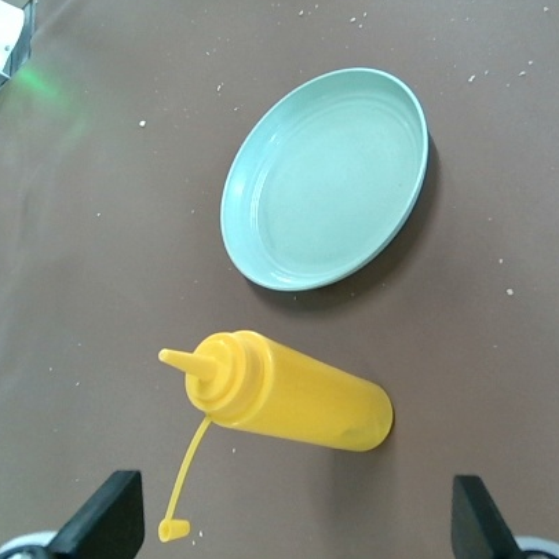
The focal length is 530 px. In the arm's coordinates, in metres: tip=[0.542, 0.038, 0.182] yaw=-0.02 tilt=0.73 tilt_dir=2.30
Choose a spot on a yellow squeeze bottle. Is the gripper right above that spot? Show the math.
Yellow squeeze bottle: pixel (256, 386)
Where the gripper would land: (484, 495)
Error right in the picture ~ -0.058 m
Error up in the picture ~ 0.047 m
Picture right, in the arm's axes = (cos(yaw), sin(yaw)) = (cos(-0.02), sin(-0.02)) = (1.000, -0.020)
Picture up, in the arm's axes = (-sin(yaw), cos(yaw)) = (0.020, 1.000)
Move = error right * picture right + error up * picture up = -0.058 * (1.000, -0.020) + 0.047 * (0.020, 1.000) = (-0.057, 0.048) m
Goal = tip + move = (0.542, 0.038) + (-0.057, 0.048) = (0.485, 0.086) m
Distance to move = sqrt((-0.057)**2 + 0.048**2) = 0.075 m
Lined up (within 0.02 m)? 0.075 >= 0.02, so no
